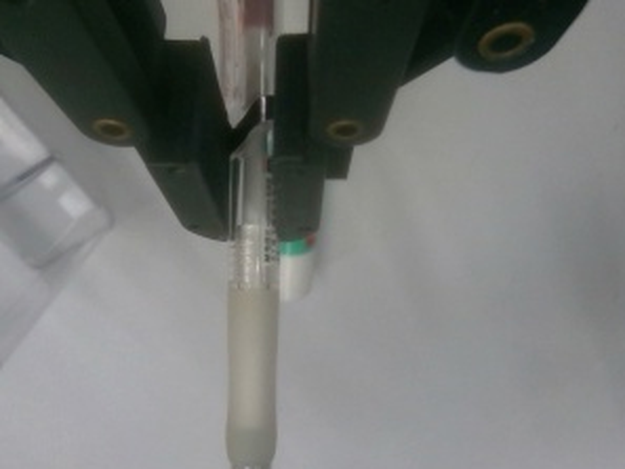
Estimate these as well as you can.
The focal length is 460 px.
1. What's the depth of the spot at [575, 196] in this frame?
The depth is 23 cm.
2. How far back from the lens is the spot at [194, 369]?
27 cm, roughly.
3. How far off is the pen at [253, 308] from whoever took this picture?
I'd estimate 8 cm.
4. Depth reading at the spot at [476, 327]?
Its depth is about 26 cm.
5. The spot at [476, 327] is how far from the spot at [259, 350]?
That's roughly 21 cm.
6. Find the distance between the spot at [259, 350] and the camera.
About 9 cm from the camera.
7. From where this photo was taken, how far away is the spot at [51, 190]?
Around 19 cm.
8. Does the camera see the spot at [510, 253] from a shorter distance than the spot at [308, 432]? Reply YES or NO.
YES
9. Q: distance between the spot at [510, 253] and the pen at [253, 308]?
19 cm
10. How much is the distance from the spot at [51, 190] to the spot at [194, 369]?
Approximately 13 cm.
